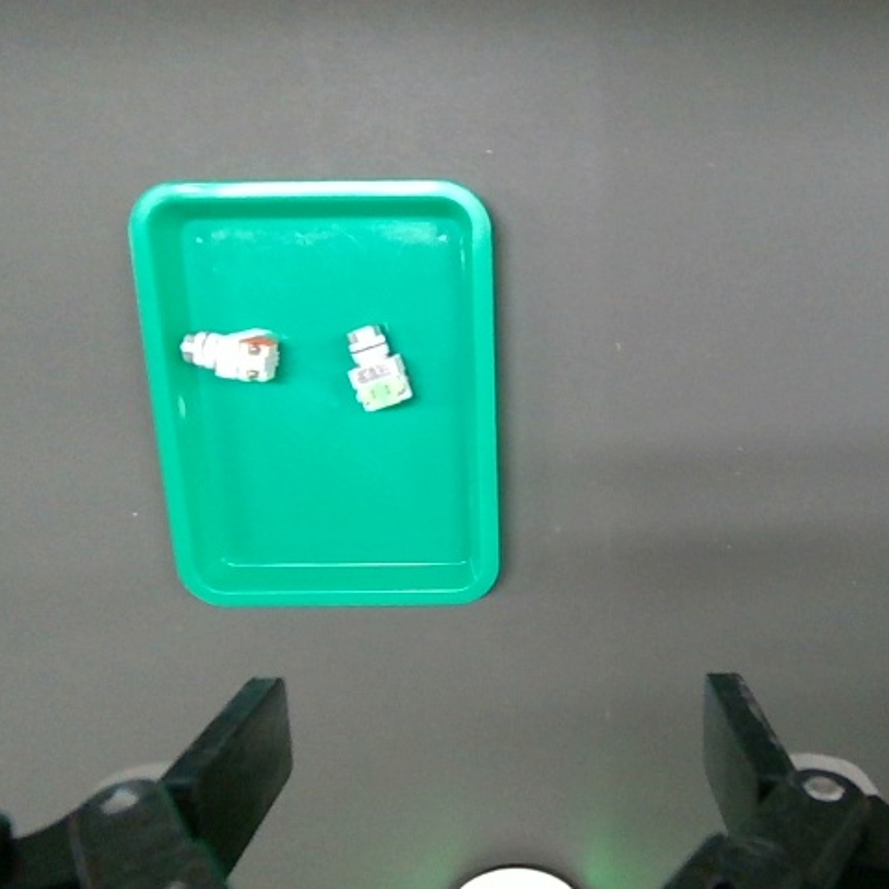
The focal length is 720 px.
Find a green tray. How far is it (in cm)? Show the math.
Position in the image: (306, 499)
Endpoints: (310, 183), (318, 605)
Apparent span = √((318 - 310)² + (605 - 183)²) = 422 px
Real span ≈ 33.3 cm
Distance = focal length · real span / apparent span = 720 · 33.3 / 422 = 56.8 cm
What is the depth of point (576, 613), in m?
0.630
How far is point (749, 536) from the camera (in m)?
0.614
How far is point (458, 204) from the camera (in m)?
0.519
